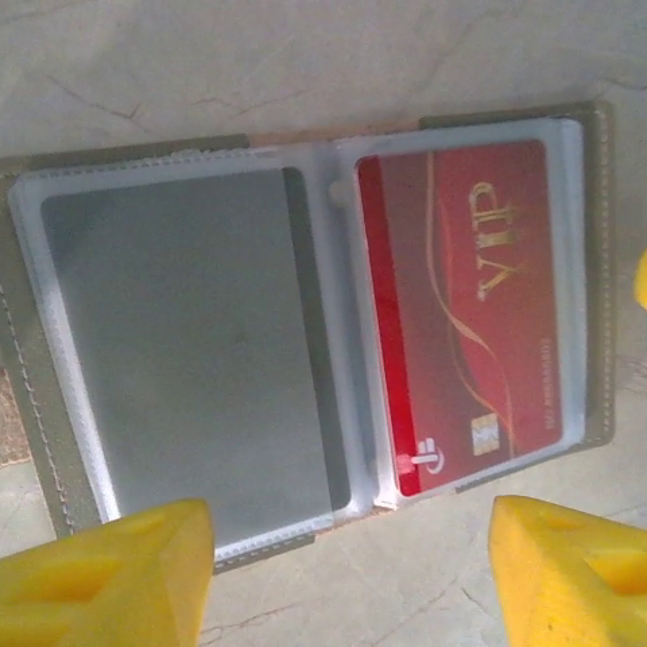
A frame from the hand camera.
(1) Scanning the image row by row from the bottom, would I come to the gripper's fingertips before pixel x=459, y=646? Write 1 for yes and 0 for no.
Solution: 0.
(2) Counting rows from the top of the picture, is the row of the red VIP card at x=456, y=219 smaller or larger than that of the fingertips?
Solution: Smaller.
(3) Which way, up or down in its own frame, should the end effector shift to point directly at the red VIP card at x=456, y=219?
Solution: Up.
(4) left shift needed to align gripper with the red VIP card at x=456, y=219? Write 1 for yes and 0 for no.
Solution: 0
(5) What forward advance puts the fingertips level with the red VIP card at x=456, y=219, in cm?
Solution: Approximately 6.1 centimetres.
